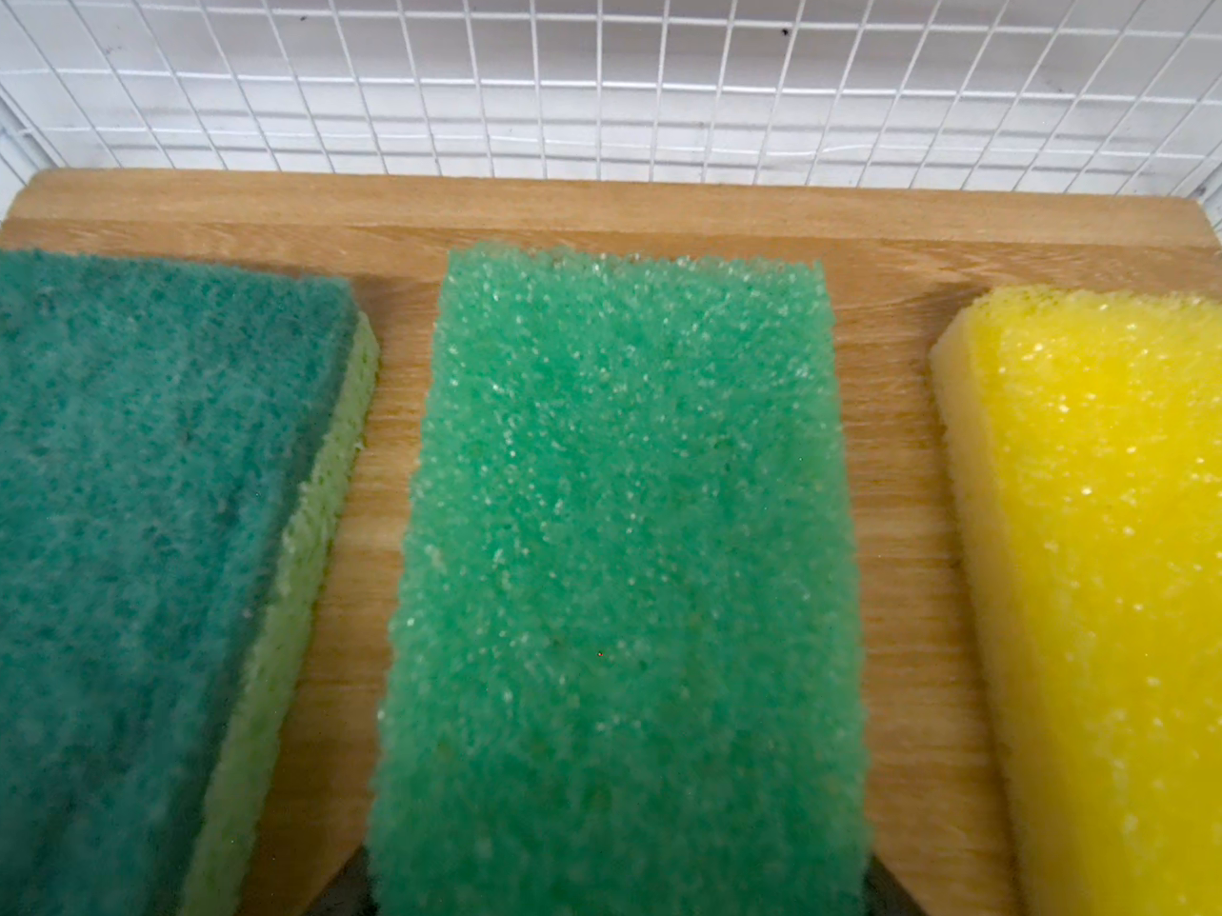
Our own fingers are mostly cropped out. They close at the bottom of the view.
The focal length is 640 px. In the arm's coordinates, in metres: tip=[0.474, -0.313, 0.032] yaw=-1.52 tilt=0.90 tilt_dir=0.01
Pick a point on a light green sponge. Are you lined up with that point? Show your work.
Light green sponge: pixel (616, 639)
Spot straight below the gripper: (601, 874)
Gap right in the image ~ 0.001 m
Gap up in the image ~ 0.029 m
Image right, in the arm's axes = (cos(yaw), sin(yaw)) = (cos(-1.52), sin(-1.52)) = (0.051, -0.999)
Image up, in the arm's axes = (-sin(yaw), cos(yaw)) = (0.999, 0.051)
Move = gap right * image right + gap up * image up = 0.001 * (0.051, -0.999) + 0.029 * (0.999, 0.051) = (0.029, 0.000) m
Goal = tip + move = (0.474, -0.313) + (0.029, 0.000) = (0.503, -0.313) m
Distance to move = sqrt(0.029**2 + 0.000**2) = 0.029 m
Lined up (within 0.02 m)? 0.029 >= 0.02, so no
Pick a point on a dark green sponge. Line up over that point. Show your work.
Dark green sponge: pixel (23, 639)
Spot straight below the gripper: (601, 874)
Gap right in the image ~ -0.083 m
Gap up in the image ~ 0.029 m
Image right, in the arm's axes = (cos(yaw), sin(yaw)) = (cos(-1.52), sin(-1.52)) = (0.051, -0.999)
Image up, in the arm's axes = (-sin(yaw), cos(yaw)) = (0.999, 0.051)
Move = gap right * image right + gap up * image up = -0.083 * (0.051, -0.999) + 0.029 * (0.999, 0.051) = (0.025, 0.084) m
Goal = tip + move = (0.474, -0.313) + (0.025, 0.084) = (0.499, -0.229) m
Distance to move = sqrt(0.025**2 + 0.084**2) = 0.088 m
Lined up already (within 0.02 m)? 0.088 >= 0.02, so no
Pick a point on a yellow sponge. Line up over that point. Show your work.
Yellow sponge: pixel (1221, 658)
Spot straight below the gripper: (601, 874)
Gap right in the image ~ 0.090 m
Gap up in the image ~ 0.025 m
Image right, in the arm's axes = (cos(yaw), sin(yaw)) = (cos(-1.52), sin(-1.52)) = (0.051, -0.999)
Image up, in the arm's axes = (-sin(yaw), cos(yaw)) = (0.999, 0.051)
Move = gap right * image right + gap up * image up = 0.090 * (0.051, -0.999) + 0.025 * (0.999, 0.051) = (0.030, -0.089) m
Goal = tip + move = (0.474, -0.313) + (0.030, -0.089) = (0.504, -0.402) m
Distance to move = sqrt(0.030**2 + (-0.089)**2) = 0.094 m
Lined up already (within 0.02 m)? 0.094 >= 0.02, so no
